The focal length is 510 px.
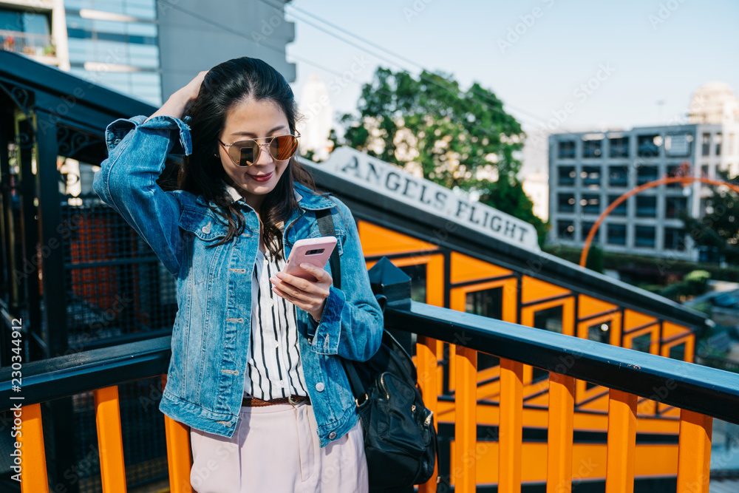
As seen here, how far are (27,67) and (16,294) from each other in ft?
6.19

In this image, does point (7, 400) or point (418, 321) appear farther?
point (418, 321)

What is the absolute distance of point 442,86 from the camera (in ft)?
79.2

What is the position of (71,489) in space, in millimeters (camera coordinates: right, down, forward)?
(-2134, 1740, 3666)

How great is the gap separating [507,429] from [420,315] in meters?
0.42

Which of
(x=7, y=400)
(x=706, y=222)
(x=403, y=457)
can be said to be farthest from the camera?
(x=706, y=222)

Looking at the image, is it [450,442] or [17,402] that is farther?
[450,442]

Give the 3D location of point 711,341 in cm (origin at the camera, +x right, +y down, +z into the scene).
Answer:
(1388, 387, 2080)

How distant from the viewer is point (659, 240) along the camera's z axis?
49.2m

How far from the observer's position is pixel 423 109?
24688 mm

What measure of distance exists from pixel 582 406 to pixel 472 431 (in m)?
7.16

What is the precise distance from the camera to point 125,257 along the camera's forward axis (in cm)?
453

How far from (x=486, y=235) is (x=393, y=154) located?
17.9 meters

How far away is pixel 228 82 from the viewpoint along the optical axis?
1338 millimetres

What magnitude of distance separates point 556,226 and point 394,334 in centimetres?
5731

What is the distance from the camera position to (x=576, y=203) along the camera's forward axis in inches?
2120

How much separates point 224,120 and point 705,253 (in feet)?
174

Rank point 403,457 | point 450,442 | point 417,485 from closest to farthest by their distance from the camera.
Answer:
1. point 403,457
2. point 417,485
3. point 450,442

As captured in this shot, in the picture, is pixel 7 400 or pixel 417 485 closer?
pixel 7 400

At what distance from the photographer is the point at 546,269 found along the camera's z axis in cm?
757

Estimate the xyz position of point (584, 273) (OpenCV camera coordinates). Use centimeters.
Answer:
(338, 43, 805)

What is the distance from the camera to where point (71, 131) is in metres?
3.42

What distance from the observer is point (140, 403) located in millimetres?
4559
